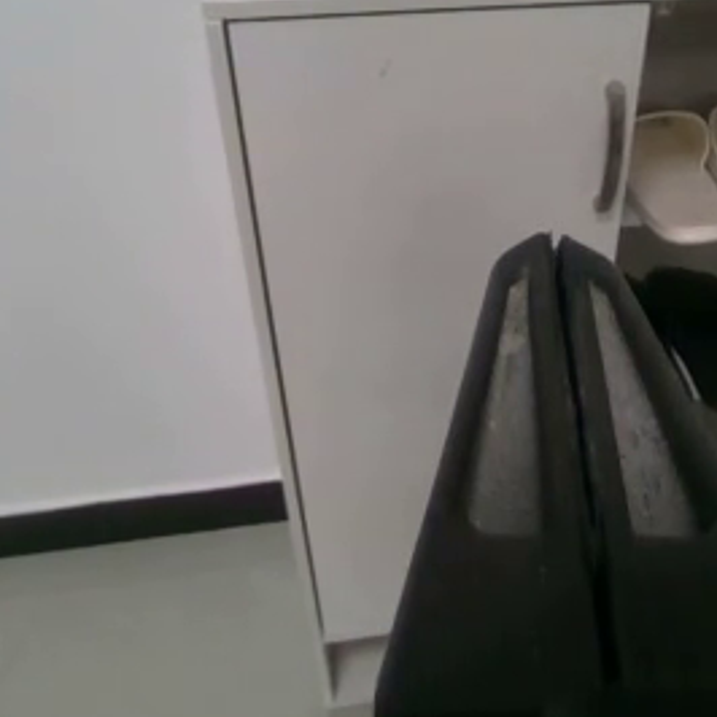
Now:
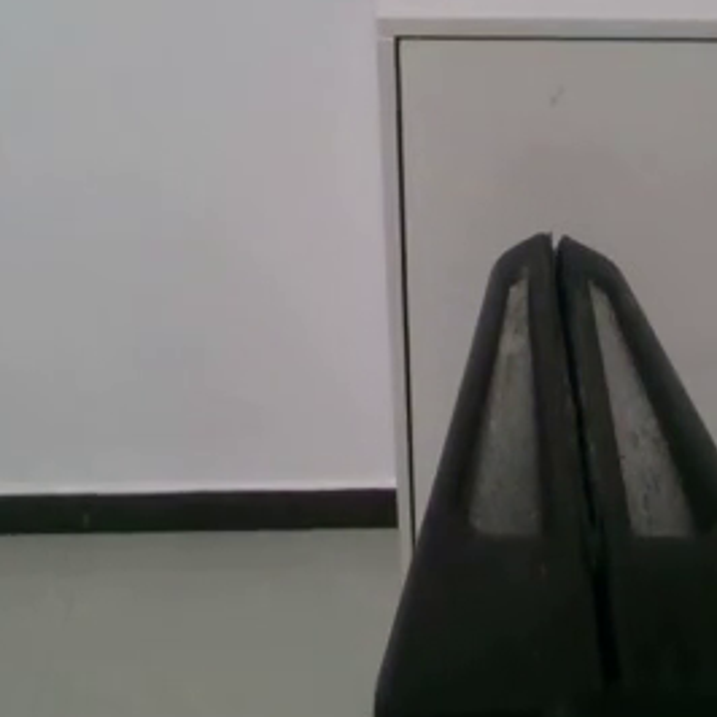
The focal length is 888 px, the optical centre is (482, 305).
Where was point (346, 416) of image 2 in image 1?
[232, 413]
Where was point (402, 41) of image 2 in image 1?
[230, 25]
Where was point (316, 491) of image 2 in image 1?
[210, 492]
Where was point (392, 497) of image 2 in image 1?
[278, 489]
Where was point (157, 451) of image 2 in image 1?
[40, 468]
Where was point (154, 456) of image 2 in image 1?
[38, 474]
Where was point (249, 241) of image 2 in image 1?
[113, 244]
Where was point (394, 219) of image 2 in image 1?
[240, 198]
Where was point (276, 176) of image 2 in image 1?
[133, 177]
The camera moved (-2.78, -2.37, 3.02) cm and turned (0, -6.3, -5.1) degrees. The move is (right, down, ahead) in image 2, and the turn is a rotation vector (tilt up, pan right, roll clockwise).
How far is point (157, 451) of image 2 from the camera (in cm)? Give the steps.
Match in image 1: (40, 468)
Lens distortion: small
With the camera's turn undone = (40, 468) rotated by (0, 6.3, 5.1) degrees = (144, 426)
Shift in y = 426 − 451 = -25 px
Pixels from centre = 426 − 305 = 121 px
Depth = (focal length × move down − pixels from centre × move ahead) ÷ shift = (888 × (-2.37) − 121 × 3.02) ÷ (-25) = (-2104.56 − 365.42) ÷ (-25) = -2469.98 ÷ (-25) = 98.8 cm
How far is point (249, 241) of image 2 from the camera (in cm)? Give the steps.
Match in image 1: (113, 244)
Lens distortion: small
With the camera's turn undone = (113, 244) rotated by (0, 6.3, 5.1) degrees = (229, 219)
Shift in y = 219 − 241 = -22 px
Pixels from centre = 219 − 305 = -86 px
Depth = (focal length × move down − pixels from centre × move ahead) ÷ shift = (888 × (-2.37) − (-86) × 3.02) ÷ (-22) = (-2104.56 − (-259.72)) ÷ (-22) = -1844.84 ÷ (-22) = 83.9 cm
